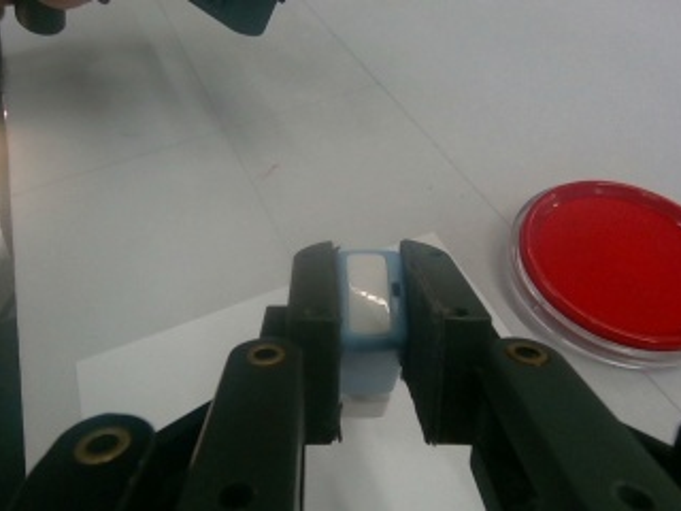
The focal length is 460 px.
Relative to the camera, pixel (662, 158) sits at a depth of 22.6cm.
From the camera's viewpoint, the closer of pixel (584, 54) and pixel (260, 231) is pixel (260, 231).
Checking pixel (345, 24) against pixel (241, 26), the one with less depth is pixel (241, 26).
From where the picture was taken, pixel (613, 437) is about 5.4cm away.
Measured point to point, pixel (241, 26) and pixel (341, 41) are 11.9cm apart.
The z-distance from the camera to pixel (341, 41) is 29.2cm.
